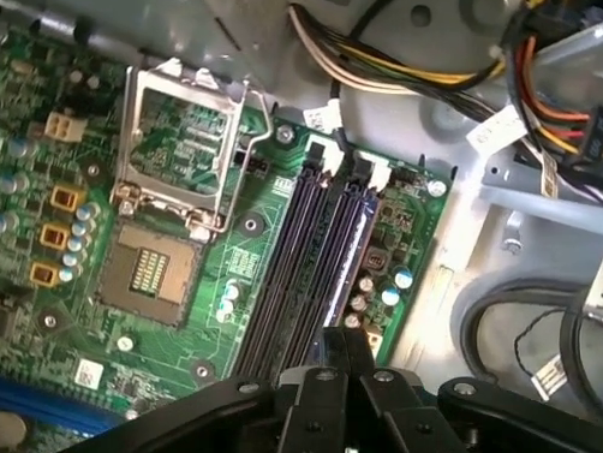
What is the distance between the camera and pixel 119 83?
0.678 feet

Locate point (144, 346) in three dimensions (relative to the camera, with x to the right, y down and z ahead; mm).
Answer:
(-74, 57, 226)

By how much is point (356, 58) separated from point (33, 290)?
0.593ft

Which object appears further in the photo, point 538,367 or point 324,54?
point 538,367

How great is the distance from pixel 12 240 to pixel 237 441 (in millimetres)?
169

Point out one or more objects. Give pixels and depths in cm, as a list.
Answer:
- ram (348, 242): 20.9 cm

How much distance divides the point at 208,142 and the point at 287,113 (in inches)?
1.51

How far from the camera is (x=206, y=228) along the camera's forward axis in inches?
8.48

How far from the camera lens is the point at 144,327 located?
22.5 cm

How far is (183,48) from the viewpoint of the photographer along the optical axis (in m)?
0.150

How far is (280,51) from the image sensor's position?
0.655ft

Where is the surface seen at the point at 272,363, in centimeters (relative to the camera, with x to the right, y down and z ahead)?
(-1.4, 6.3, 22.1)

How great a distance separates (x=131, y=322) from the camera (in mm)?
225

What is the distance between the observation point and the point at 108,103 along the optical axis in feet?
0.682

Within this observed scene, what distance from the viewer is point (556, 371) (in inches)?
9.31

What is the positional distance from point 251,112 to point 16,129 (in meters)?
0.106

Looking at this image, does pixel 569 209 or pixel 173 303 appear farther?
pixel 173 303

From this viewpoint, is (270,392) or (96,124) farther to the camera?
(96,124)
